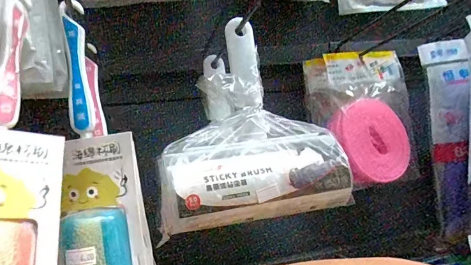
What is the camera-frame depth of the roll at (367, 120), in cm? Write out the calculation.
Opposite edges: (344, 52), (371, 186)
True span parallel to the image plane ≈ 20.7 cm
Span in the image = sqrt((371 - 344)^2 + (186 - 52)^2) = 137 px
Focal length ≈ 360 px
Depth = focal length * true span / span in the image = 360 * 20.7 / 137 = 54.4 cm
